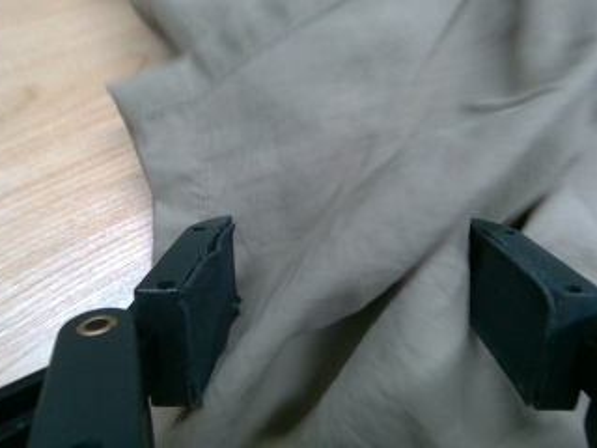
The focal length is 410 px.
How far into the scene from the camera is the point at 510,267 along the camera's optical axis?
7.9cm

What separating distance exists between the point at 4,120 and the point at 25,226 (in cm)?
4.6

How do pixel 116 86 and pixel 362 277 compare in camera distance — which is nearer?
pixel 362 277

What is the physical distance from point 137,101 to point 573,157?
0.155 meters

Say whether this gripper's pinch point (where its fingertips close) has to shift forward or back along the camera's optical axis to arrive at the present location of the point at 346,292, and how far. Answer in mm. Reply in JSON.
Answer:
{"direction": "back", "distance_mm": 19}

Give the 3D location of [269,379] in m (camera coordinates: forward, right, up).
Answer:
(0.089, -0.006, -0.034)

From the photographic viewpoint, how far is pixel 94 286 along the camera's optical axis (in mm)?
121

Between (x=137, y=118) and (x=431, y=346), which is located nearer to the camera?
(x=431, y=346)

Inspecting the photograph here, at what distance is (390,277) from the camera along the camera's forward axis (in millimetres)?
96

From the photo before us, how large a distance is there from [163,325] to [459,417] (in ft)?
0.213

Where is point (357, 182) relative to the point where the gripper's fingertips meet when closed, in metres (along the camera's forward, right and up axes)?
(0.012, 0.006, 0.021)

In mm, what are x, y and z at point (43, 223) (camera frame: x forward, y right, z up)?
(130, -81, 0)

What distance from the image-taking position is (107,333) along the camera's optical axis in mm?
64

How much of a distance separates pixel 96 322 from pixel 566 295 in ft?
0.256

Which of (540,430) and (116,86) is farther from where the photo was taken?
(116,86)

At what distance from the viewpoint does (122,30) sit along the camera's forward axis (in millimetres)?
169

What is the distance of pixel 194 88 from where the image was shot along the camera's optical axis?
14.6 centimetres

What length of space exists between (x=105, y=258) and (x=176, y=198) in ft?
0.102

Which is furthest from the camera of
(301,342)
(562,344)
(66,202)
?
(66,202)

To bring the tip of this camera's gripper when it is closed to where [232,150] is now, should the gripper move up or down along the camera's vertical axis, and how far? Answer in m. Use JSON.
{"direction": "up", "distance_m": 0.031}

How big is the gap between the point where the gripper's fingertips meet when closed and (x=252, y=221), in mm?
27

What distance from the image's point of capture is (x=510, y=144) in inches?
5.02

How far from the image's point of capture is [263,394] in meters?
0.088

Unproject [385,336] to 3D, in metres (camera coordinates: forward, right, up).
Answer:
(0.088, 0.019, -0.025)

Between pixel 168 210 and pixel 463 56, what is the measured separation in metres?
0.133

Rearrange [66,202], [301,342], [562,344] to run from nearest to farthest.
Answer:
[562,344], [301,342], [66,202]

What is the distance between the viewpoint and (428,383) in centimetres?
8.3
